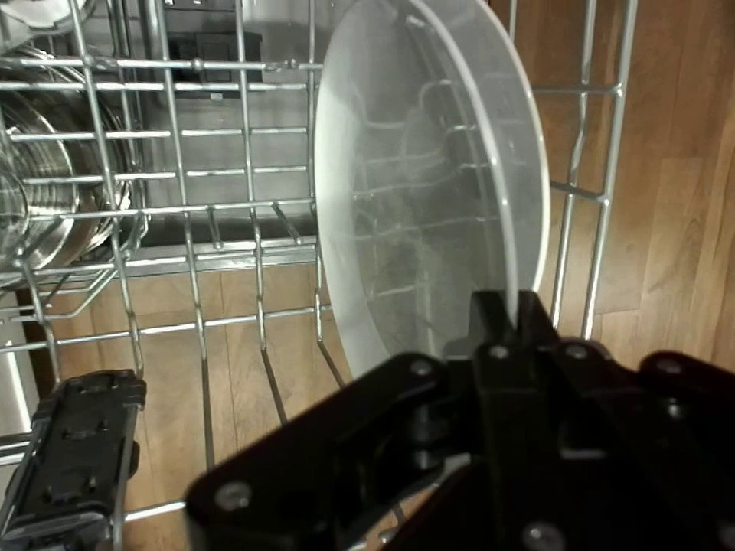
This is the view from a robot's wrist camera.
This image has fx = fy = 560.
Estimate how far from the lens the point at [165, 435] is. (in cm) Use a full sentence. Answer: Along the camera's viewing axis, the point at [165, 435] is 108.6 centimetres out.
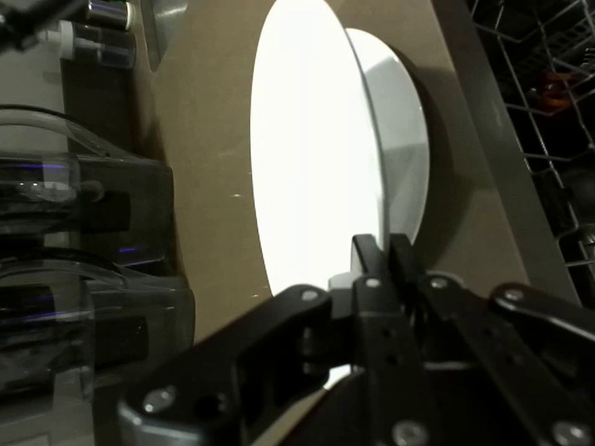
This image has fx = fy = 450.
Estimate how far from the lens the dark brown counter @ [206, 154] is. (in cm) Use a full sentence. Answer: Along the camera's viewing axis, the dark brown counter @ [206, 154] is 54.9 centimetres out.
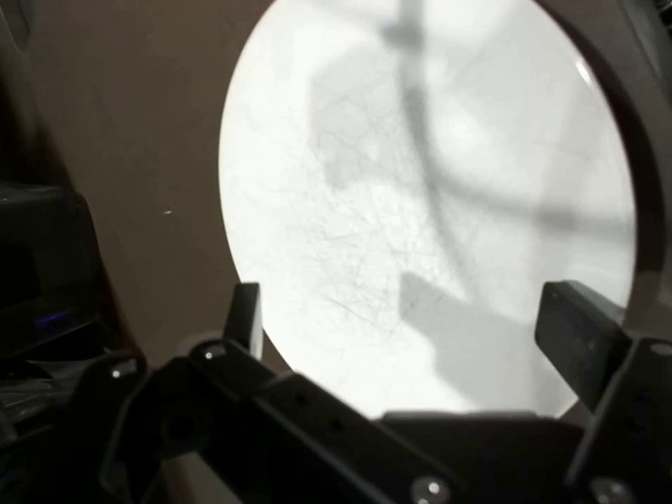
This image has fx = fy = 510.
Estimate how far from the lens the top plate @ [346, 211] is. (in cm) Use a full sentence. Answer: Along the camera's viewing axis, the top plate @ [346, 211] is 24.3 centimetres out.
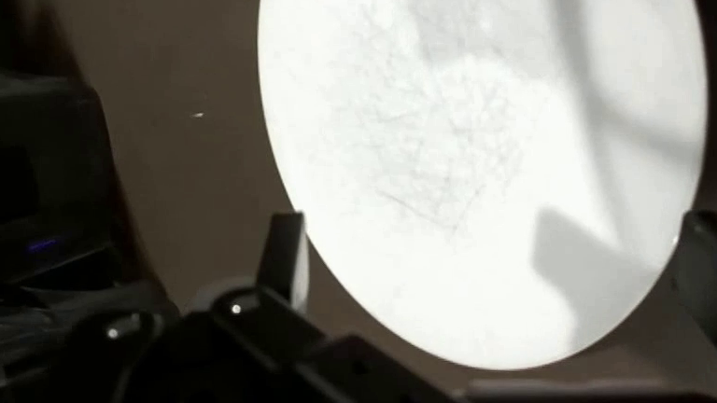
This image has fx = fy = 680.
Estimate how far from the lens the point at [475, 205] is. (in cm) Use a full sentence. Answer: Along the camera's viewing axis, the point at [475, 205] is 25.6 centimetres out.
